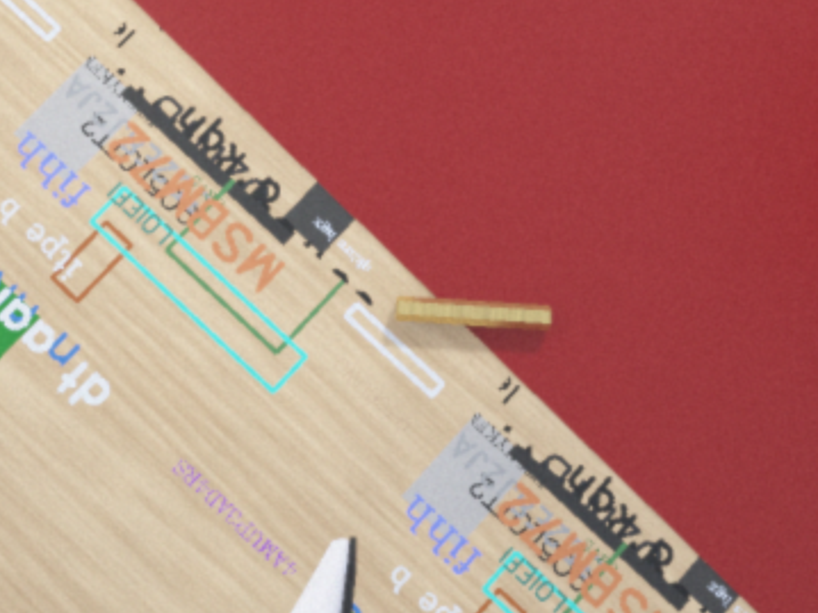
The estimated depth of the driver bit from the camera is 0.402 m.
To center the driver bit on the tool axis, the gripper moves 0.003 m left and 0.002 m up.
